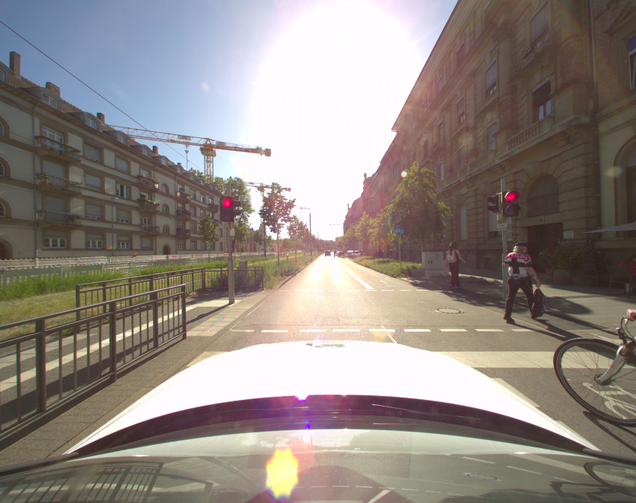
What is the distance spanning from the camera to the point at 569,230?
1012cm

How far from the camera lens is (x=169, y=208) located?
3807 centimetres

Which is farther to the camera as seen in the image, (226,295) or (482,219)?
(482,219)

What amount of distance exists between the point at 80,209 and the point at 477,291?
3466 centimetres

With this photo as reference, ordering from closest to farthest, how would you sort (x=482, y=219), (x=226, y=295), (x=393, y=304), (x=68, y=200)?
(x=393, y=304)
(x=226, y=295)
(x=482, y=219)
(x=68, y=200)

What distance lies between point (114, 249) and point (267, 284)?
92.5 ft

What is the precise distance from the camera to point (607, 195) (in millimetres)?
8914

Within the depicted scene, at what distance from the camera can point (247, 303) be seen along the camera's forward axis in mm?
7154

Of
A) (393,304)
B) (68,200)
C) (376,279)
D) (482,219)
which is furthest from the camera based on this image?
(68,200)

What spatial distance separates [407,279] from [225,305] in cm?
938

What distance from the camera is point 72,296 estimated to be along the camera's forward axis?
9.33 metres

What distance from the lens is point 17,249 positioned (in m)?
19.3

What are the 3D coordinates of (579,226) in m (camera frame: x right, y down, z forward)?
(10.48, -0.94, 9.69)

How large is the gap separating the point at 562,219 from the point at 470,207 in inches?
260

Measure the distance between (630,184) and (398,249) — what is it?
93.2 feet

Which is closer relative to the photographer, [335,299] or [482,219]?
[335,299]

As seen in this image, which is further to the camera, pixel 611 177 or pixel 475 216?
pixel 475 216

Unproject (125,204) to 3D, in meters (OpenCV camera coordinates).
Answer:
(-24.62, -5.60, 29.73)

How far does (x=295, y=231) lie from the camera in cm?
2613

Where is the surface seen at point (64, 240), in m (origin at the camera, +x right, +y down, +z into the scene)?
(-24.92, -0.92, 23.00)

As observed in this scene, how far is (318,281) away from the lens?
39.6ft

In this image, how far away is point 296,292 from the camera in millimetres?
9055

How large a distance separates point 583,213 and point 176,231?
45.8 m
